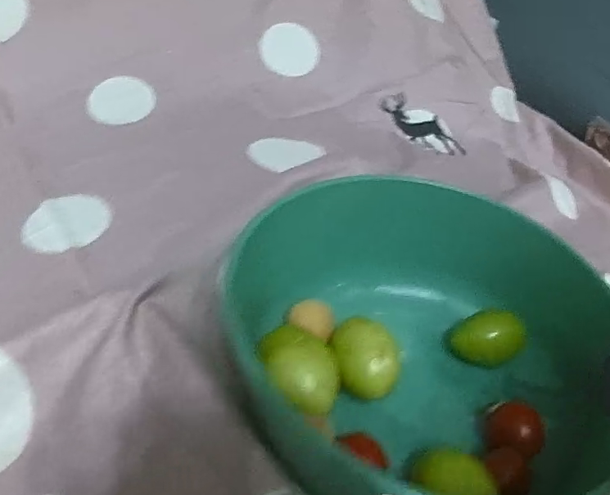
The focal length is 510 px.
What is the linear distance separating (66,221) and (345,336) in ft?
0.743

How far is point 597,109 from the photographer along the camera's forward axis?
0.600 metres

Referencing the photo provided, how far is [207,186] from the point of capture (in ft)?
1.312

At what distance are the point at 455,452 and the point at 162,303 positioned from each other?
0.526 ft

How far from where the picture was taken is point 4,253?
1.018 ft

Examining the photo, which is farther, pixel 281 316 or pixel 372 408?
pixel 281 316

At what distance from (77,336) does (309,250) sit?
133 mm

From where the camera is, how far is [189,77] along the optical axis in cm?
52.6

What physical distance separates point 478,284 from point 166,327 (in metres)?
0.191

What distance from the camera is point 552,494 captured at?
0.651 ft

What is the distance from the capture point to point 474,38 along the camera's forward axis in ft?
2.053

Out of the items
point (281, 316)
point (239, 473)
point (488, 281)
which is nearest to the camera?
point (239, 473)

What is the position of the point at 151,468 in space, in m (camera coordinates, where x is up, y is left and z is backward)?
(-0.095, 0.066, -0.195)

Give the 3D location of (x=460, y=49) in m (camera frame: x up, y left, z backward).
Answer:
(0.265, -0.206, -0.605)

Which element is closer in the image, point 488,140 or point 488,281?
point 488,281

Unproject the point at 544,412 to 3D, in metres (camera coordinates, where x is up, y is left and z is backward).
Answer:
(-0.085, -0.140, -0.256)

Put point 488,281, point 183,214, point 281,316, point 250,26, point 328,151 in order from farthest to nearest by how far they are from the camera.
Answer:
point 250,26 > point 328,151 > point 183,214 > point 488,281 > point 281,316

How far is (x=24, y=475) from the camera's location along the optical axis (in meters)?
0.191

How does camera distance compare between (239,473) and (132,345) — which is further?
(132,345)

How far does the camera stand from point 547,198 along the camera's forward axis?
495mm

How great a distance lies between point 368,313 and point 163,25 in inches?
16.41

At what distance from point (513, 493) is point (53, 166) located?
16.39 inches

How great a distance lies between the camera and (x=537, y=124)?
2.092 ft
